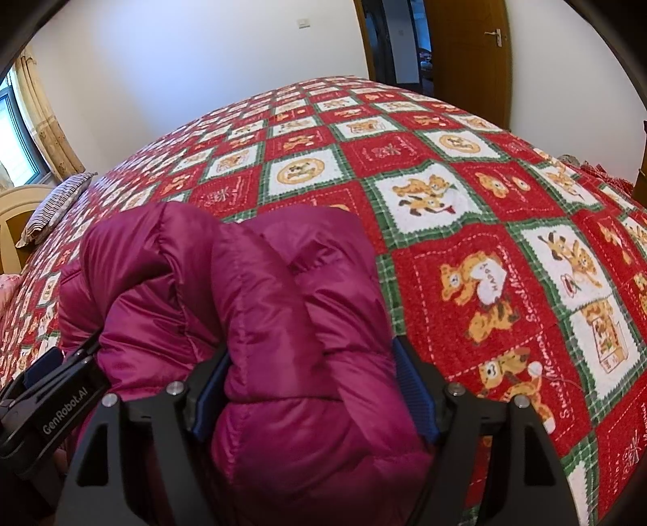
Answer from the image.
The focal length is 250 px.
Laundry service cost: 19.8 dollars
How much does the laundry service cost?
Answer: The laundry service costs 19.8 dollars.
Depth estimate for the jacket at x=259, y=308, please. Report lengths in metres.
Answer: ~0.079m
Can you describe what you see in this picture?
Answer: I see a bedroom where a puffy magenta item is held by my black gripper in front of a bed with a red, white and green patchwork-style cover decorated with teddy bears and reindeer.
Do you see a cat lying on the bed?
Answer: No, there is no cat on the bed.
